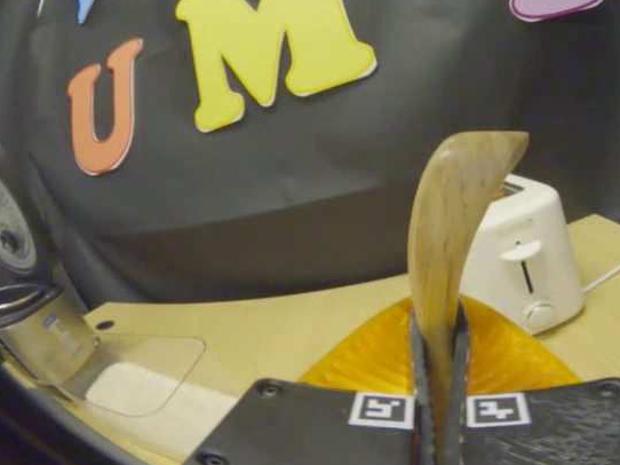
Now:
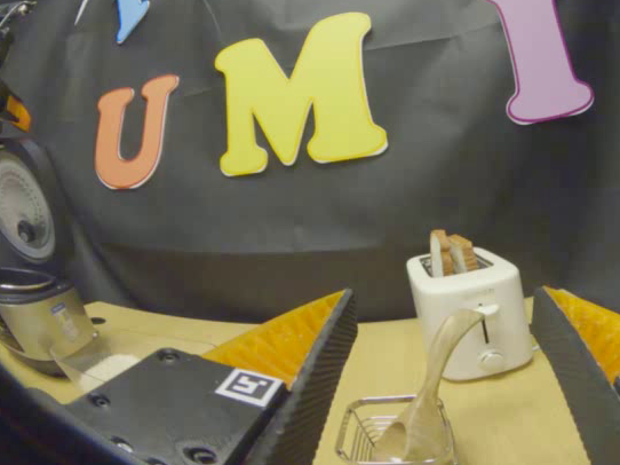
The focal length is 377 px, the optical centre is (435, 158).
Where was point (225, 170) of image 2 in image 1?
[201, 125]
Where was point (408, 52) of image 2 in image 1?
out of view
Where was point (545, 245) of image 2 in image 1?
[571, 163]
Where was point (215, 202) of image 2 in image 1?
[196, 165]
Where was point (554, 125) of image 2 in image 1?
[565, 22]
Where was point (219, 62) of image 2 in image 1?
[180, 10]
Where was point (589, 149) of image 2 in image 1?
[607, 49]
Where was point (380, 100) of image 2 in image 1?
[361, 14]
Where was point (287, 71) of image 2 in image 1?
[253, 3]
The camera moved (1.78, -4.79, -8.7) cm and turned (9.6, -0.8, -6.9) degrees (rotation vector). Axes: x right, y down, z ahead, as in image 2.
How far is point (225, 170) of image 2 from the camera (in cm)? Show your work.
Same point in image 1: (201, 125)
Lens distortion: too large to triangulate
Depth by eye ≈ 70.2 cm
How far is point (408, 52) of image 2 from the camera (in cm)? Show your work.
Same point in image 1: out of view, so can't triangulate
Depth by eye ≈ 66.6 cm
